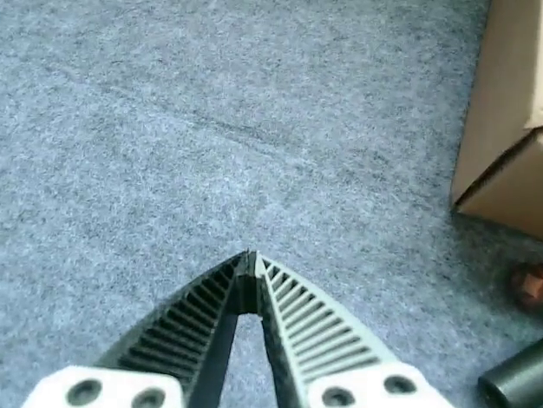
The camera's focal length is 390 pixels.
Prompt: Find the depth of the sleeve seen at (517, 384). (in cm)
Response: Roughly 13.9cm.

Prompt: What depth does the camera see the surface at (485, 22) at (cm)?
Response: Around 23.1cm.

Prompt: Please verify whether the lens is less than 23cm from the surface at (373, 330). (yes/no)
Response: yes

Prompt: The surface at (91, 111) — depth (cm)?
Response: 21.0cm from the camera.

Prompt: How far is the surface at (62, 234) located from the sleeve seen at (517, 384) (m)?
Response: About 0.195m apart.

